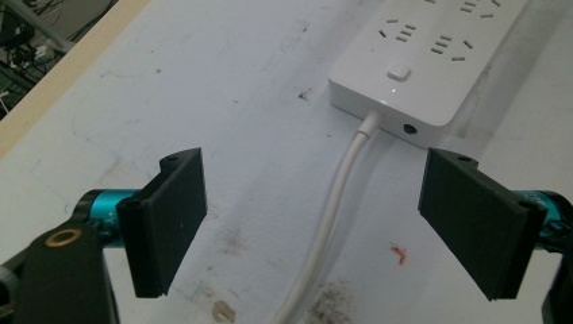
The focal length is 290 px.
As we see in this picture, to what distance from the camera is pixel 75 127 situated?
0.929 ft

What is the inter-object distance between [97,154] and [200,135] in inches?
3.93

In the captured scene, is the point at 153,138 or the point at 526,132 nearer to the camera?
the point at 526,132

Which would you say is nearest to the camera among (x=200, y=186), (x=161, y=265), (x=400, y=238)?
(x=161, y=265)

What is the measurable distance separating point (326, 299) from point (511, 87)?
190 mm

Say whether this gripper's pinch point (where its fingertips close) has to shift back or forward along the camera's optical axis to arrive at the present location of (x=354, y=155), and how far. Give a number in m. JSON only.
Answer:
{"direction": "forward", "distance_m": 0.080}

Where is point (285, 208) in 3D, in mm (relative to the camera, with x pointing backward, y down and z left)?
(-200, 32, 1)

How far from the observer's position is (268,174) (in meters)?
0.214

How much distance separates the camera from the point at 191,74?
27.8 centimetres

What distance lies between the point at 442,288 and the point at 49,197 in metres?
0.308

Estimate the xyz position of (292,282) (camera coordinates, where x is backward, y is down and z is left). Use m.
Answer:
(-0.179, 0.074, -0.004)

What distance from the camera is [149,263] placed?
0.072 m

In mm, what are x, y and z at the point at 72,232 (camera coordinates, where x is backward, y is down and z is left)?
(-69, 17, 51)

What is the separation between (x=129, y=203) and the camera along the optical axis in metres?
0.070

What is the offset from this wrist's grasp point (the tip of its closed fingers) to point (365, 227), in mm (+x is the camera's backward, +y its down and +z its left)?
(-70, 34, -40)

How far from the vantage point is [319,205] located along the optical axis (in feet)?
0.644

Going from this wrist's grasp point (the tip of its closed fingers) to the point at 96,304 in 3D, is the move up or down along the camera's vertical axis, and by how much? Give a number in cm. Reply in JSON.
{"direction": "down", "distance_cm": 1.6}

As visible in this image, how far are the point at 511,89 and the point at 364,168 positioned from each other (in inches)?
4.58

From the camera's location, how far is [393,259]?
173mm

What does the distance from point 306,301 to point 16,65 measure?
1.927 meters

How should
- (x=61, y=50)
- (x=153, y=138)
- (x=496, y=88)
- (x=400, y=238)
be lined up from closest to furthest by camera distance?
1. (x=400, y=238)
2. (x=496, y=88)
3. (x=153, y=138)
4. (x=61, y=50)

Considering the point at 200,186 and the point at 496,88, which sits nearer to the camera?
the point at 200,186

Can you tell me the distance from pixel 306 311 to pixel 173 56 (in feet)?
0.861

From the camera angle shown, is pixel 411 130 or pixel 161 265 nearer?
pixel 161 265

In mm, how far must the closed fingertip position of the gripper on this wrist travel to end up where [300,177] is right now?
95

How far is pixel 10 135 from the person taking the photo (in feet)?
1.061

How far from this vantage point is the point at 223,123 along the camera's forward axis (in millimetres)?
244
